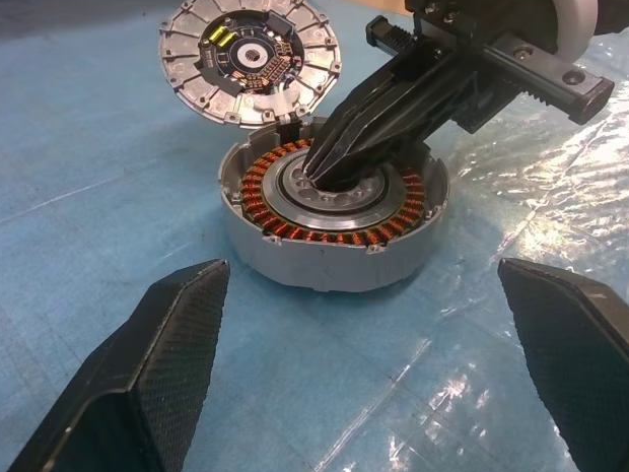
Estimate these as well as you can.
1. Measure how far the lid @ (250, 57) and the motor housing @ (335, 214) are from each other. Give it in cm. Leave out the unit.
10.6
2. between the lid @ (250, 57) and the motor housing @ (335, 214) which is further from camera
lid
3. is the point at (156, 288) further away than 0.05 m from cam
Yes.
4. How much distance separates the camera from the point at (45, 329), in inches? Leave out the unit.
6.0
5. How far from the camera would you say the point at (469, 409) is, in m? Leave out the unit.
0.131
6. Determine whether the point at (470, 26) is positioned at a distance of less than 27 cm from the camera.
Yes.
